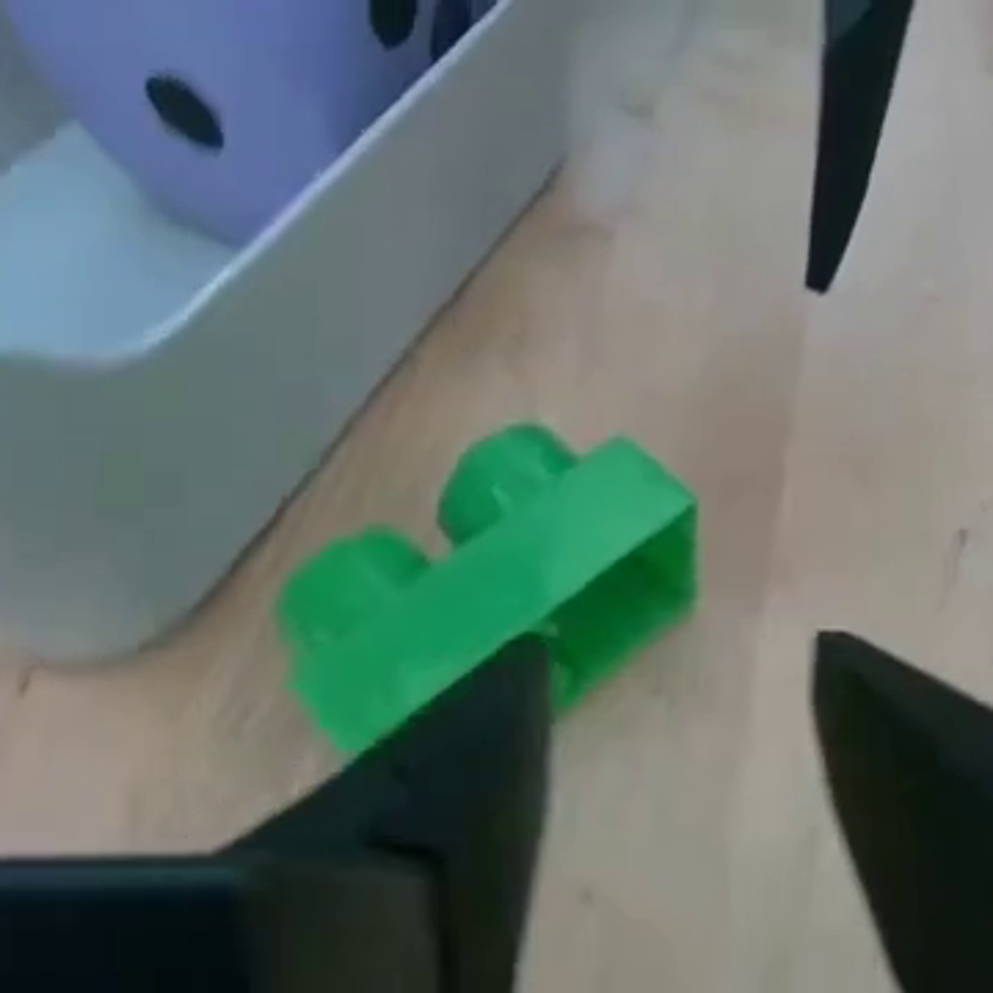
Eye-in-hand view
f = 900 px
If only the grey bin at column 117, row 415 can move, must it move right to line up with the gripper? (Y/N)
Y

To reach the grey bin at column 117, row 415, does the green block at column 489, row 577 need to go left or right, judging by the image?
Left

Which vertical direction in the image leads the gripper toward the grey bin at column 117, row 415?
Up

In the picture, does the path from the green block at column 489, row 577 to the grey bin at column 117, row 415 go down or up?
Up

